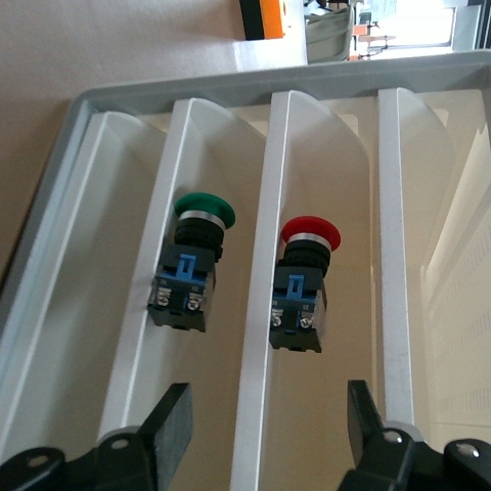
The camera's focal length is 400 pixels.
Which way, up or down in its own camera frame, should the end effector shift to point directly at the divider at (x=259, y=307)?

up

